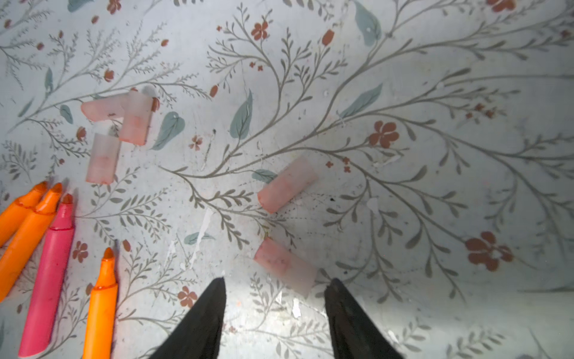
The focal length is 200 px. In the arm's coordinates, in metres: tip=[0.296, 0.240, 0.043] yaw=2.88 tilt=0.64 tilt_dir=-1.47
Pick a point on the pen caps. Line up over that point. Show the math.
Pen caps: at (287, 185)
Where the gripper would land: (287, 268)
Error right in the image ≈ 0.002 m
Error up in the image ≈ 0.048 m
Image right, in the arm's axes = (cos(yaw), sin(yaw)) = (cos(2.88), sin(2.88)) = (-0.966, 0.259)
Image up, in the arm's axes = (-sin(yaw), cos(yaw)) = (-0.259, -0.966)
Move = error right * image right + error up * image up = 0.002 * (-0.966, 0.259) + 0.048 * (-0.259, -0.966) = (-0.014, -0.046) m
New position = tip + move = (0.296, 0.240) + (-0.014, -0.046) = (0.282, 0.194) m
Distance to move = sqrt((-0.014)^2 + (-0.046)^2) = 0.048 m
Lined up already (within 0.02 m)? 0.048 >= 0.02, so no
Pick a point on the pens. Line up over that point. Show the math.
Pens: at (46, 280)
Where the gripper would land: (287, 268)
Error right in the image ≈ -0.189 m
Error up in the image ≈ -0.017 m
Image right, in the arm's axes = (cos(yaw), sin(yaw)) = (cos(2.88), sin(2.88)) = (-0.966, 0.259)
Image up, in the arm's axes = (-sin(yaw), cos(yaw)) = (-0.259, -0.966)
Move = error right * image right + error up * image up = -0.189 * (-0.966, 0.259) + (-0.017) * (-0.259, -0.966) = (0.187, -0.033) m
New position = tip + move = (0.296, 0.240) + (0.187, -0.033) = (0.483, 0.207) m
Distance to move = sqrt(0.187^2 + (-0.033)^2) = 0.190 m
Lined up already (within 0.02 m)? 0.190 >= 0.02, so no
